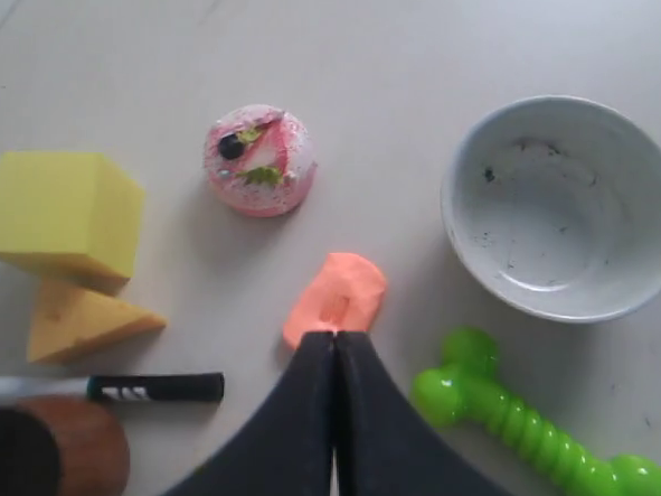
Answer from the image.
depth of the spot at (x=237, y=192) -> 32.0 centimeters.
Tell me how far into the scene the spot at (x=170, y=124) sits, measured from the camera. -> 37.5 centimeters.
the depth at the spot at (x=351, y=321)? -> 32.0 centimeters.
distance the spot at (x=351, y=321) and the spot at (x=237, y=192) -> 10.0 centimeters.
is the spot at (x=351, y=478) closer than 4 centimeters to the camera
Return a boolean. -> False
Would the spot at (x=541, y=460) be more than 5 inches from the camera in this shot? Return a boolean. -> True
